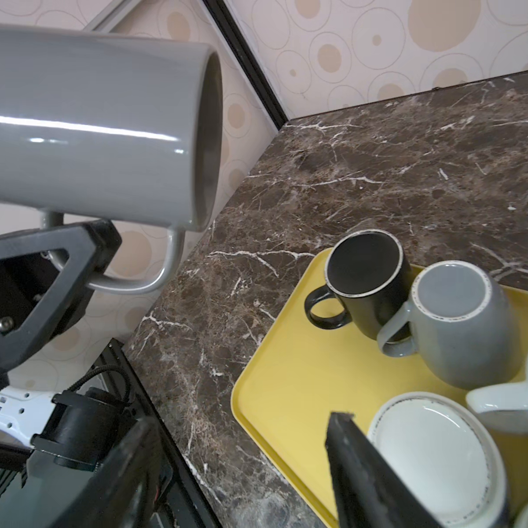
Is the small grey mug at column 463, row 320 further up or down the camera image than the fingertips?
up
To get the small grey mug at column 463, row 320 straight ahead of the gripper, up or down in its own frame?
down
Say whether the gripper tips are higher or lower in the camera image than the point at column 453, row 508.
higher
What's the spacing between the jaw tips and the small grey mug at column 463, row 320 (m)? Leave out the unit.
0.199
